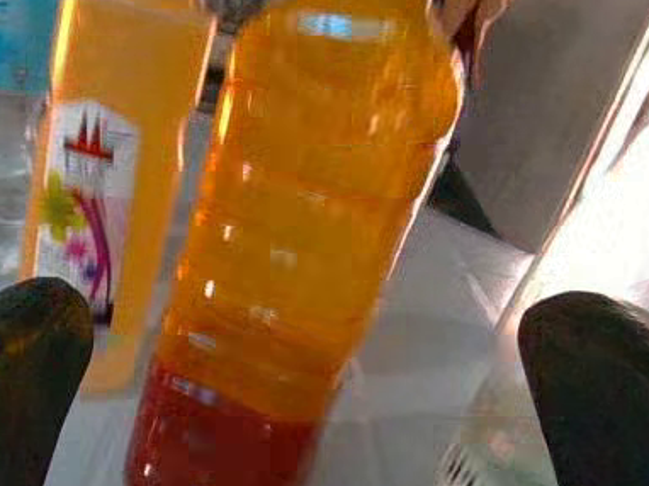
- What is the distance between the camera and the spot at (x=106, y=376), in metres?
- 0.259m
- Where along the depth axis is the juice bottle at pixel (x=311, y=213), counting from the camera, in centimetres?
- 17.3cm
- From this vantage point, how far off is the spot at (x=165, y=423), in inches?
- 7.9in
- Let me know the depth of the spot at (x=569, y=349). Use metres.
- 0.091m
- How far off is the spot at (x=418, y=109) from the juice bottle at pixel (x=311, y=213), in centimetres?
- 3.5cm
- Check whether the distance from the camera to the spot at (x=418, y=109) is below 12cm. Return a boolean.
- false
